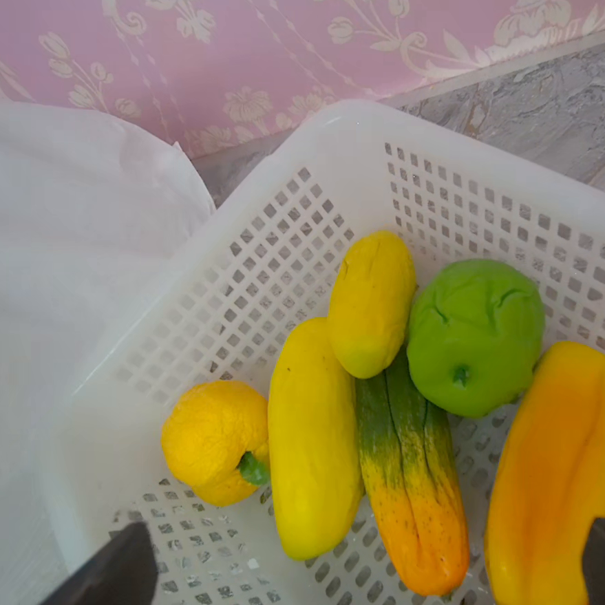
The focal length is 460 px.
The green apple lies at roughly 21.6 centimetres from the camera.
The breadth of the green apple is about 6.6 centimetres.
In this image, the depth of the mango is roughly 20.7 centimetres.
